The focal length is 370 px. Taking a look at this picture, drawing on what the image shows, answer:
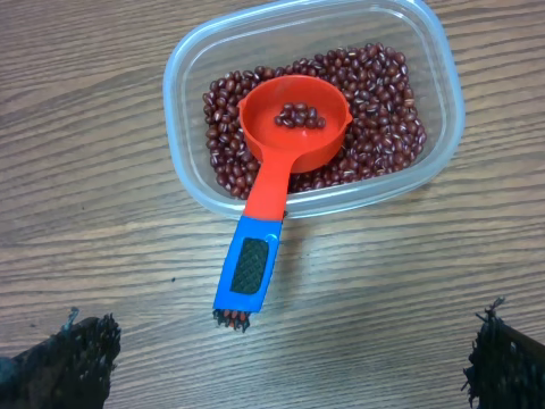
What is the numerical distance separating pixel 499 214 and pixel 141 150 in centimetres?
26.2

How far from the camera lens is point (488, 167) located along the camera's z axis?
24.8cm

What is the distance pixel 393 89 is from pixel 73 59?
250mm

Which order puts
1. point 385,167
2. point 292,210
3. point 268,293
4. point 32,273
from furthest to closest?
point 32,273 → point 268,293 → point 385,167 → point 292,210

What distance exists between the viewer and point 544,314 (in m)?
0.231

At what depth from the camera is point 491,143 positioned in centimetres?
24.9

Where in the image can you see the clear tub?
(183, 68)

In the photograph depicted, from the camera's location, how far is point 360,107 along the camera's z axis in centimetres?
23.5

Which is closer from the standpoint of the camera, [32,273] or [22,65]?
[32,273]

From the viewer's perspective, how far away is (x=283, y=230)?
26.2 cm

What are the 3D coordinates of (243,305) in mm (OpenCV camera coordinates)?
(-12, 44, 164)

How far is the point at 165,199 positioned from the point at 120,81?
0.102m

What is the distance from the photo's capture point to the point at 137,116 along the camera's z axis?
0.289m

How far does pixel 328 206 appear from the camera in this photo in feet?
0.630

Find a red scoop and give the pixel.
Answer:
(281, 149)

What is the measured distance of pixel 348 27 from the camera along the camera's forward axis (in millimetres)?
218

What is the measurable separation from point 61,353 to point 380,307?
0.685ft

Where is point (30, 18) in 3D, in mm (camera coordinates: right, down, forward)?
(-197, -152, 313)

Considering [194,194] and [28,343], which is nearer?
[194,194]
